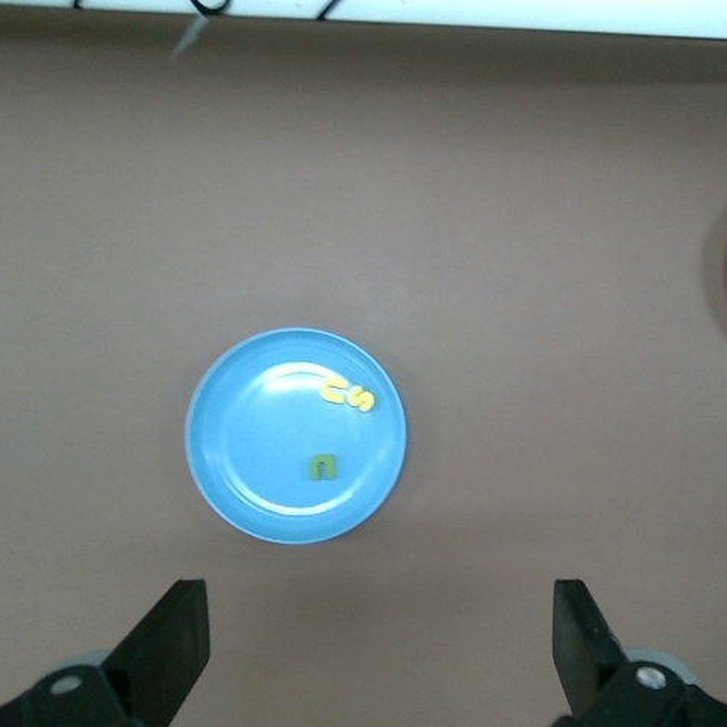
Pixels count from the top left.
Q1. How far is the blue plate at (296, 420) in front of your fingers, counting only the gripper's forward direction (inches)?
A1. The blue plate at (296, 420): 15.4 inches.

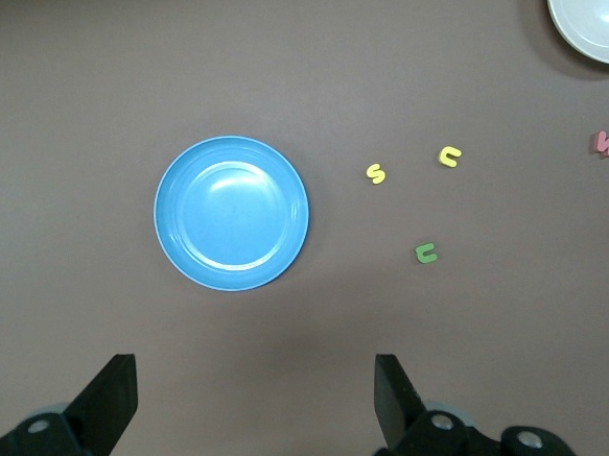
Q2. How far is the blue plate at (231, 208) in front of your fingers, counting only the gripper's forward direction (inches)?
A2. The blue plate at (231, 208): 14.6 inches.

